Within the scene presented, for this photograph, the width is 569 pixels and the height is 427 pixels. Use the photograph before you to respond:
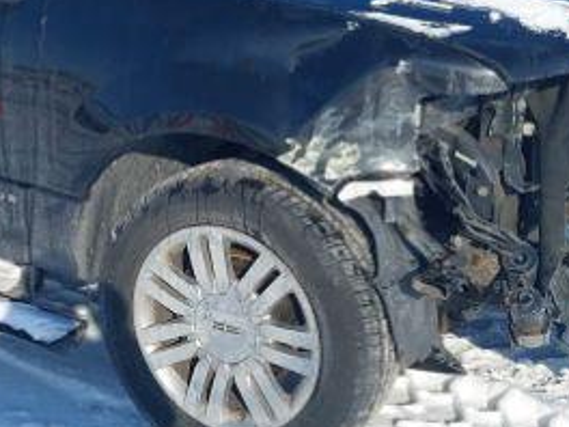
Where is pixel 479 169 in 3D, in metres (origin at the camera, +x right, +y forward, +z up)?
(0.51, 3.02, 0.12)

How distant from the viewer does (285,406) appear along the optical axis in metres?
3.21

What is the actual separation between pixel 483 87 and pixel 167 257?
1046mm

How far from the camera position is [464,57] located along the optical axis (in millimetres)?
2845

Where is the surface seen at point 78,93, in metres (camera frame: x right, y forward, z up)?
(-0.61, 3.32, 0.35)

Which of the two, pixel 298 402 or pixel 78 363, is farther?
pixel 78 363

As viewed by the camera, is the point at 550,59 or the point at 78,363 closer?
the point at 550,59

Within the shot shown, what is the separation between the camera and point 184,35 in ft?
10.2

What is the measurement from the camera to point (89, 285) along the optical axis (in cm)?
369

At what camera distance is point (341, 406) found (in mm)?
3082

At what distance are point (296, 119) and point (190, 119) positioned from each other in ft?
1.12

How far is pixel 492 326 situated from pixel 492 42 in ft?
5.61

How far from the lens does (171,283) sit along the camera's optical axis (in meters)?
3.31

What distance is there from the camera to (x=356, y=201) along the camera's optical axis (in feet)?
9.70

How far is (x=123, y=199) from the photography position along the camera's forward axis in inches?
136

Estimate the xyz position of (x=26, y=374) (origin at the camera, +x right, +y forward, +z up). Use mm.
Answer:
(-892, 3914, -556)

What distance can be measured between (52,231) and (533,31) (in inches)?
62.8

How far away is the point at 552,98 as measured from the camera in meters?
3.09

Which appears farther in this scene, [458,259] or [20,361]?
[20,361]

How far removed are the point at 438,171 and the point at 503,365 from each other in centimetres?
129

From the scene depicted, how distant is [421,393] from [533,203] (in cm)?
94
